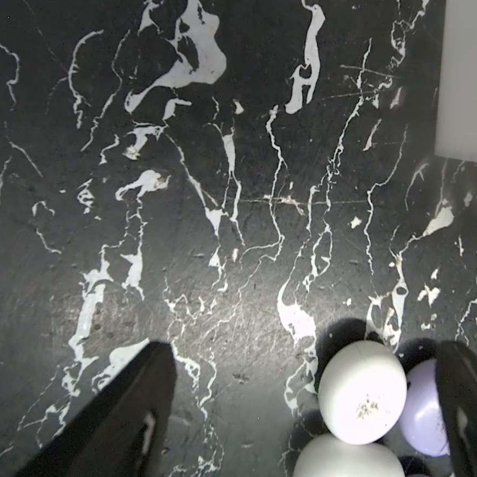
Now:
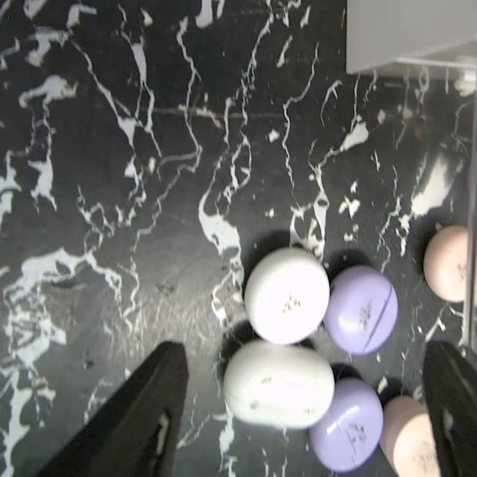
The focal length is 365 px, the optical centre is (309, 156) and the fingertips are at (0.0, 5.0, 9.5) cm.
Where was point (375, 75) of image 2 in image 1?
[464, 157]
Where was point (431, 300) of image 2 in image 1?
out of view
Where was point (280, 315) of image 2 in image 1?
[357, 419]
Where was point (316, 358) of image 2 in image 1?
[388, 457]
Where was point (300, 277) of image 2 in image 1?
[379, 380]
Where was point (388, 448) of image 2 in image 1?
out of view
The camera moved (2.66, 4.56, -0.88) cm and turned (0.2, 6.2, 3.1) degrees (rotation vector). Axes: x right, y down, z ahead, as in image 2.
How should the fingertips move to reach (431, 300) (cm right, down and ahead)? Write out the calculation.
Match in image 1: out of view, so can't triangulate
Depth ≈ 27.1 cm
Right of the camera ≈ 9.1 cm
Down from the camera ≈ 10.0 cm
From the fingertips = (right, down, depth) - fingertips = (9.1, 10.0, 27.1) - (0.0, 5.0, 9.5) = (9.1, 5.0, 17.6) cm
Between the fingers? no
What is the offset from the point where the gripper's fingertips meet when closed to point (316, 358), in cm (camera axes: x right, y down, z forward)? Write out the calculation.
Match in image 1: (388, 457)
Lens distortion: small
Corrected for the turn = (388, 457) rotated by (-0.2, -6.2, -3.1) degrees = (363, 450)
Shift in y = 450 - 358 = 92 px
Pixels from centre = 450 - 156 = 294 px
Depth = (focal length * move down - pixels from centre * move ahead) / shift = (365 * 4.56 - 294 * (-0.88)) / 92 = (1664.4 - (-258.72)) / 92 = 1923.12 / 92 = 20.9 cm
Right of the camera ≈ 0.4 cm
Down from the camera ≈ 10.8 cm
From the fingertips = (right, down, depth) - fingertips = (0.4, 10.8, 20.9) - (0.0, 5.0, 9.5) = (0.4, 5.8, 11.4) cm
Between the fingers? no
